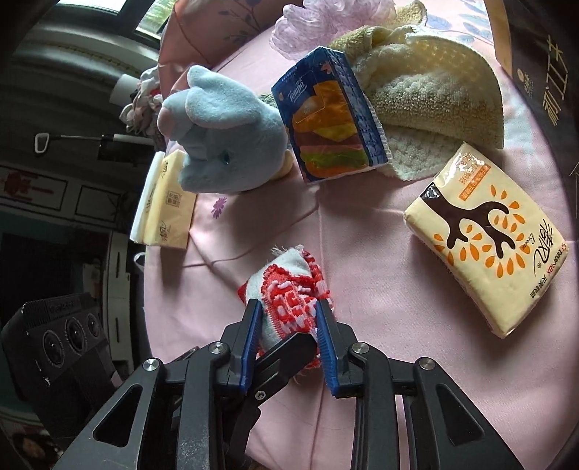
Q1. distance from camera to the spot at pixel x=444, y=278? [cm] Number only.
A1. 9.0

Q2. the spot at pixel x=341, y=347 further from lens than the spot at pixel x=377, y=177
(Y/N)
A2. N

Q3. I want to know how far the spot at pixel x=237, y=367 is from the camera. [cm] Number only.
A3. 6.9

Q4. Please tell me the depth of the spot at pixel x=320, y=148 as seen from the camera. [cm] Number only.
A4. 11.4

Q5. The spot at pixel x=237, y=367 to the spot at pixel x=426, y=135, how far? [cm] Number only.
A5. 14.4

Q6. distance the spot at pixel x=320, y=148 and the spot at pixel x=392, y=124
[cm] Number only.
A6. 4.7

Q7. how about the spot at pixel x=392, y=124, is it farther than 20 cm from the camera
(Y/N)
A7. N

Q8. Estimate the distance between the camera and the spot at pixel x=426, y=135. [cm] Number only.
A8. 10.0

